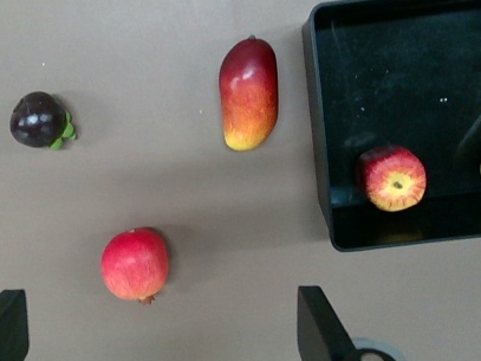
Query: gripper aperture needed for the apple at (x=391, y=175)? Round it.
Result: I'd estimate 7 cm.
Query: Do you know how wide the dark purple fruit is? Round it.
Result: It's about 6 cm across.
